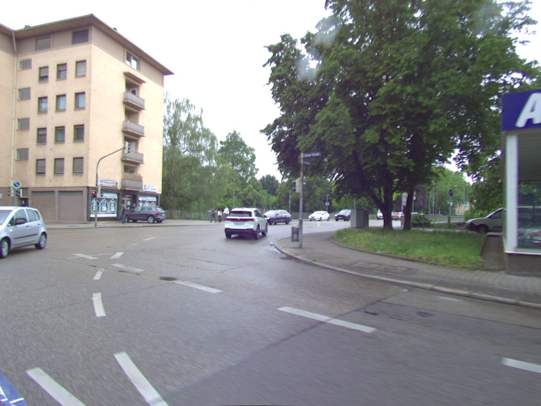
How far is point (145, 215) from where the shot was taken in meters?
31.5

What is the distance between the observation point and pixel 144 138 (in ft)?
117

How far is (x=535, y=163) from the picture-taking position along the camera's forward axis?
20583 mm

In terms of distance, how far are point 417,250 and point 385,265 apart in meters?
1.55

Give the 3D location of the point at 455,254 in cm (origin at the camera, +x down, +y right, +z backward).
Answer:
(146, 543, -1011)

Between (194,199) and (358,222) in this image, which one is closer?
(358,222)

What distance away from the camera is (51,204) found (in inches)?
1197

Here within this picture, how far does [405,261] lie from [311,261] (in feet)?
9.66

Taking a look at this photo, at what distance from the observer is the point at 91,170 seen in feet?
96.6

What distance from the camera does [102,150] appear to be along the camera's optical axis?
30.8 meters

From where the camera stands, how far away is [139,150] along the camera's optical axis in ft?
118

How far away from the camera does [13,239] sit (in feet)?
34.9

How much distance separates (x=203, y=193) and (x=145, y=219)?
19919 millimetres

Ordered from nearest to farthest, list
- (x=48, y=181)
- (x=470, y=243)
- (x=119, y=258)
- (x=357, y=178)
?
(x=119, y=258) < (x=470, y=243) < (x=357, y=178) < (x=48, y=181)

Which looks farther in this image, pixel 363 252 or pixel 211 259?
pixel 363 252

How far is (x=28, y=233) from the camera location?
1125 centimetres

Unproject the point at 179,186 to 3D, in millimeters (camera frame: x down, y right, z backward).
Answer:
(-2410, -13724, -50384)

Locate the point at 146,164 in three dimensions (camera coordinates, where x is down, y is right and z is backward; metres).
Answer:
(-4.20, -13.77, -37.02)

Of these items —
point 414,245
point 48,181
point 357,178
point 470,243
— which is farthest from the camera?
point 48,181

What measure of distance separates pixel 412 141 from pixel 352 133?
4.55 metres

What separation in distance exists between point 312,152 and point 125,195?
24362 mm

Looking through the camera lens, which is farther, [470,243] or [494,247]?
[494,247]

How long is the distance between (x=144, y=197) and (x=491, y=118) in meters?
32.1
